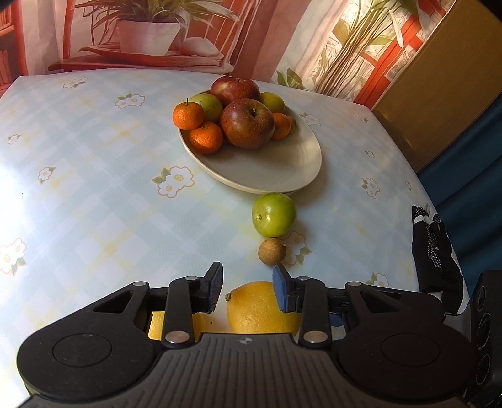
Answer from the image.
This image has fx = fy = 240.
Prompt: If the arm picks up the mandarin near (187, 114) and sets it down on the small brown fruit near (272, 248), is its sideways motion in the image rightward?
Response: yes

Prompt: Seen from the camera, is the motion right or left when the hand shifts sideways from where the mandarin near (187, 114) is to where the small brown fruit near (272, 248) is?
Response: right

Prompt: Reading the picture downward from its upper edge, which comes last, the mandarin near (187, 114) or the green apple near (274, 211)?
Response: the green apple

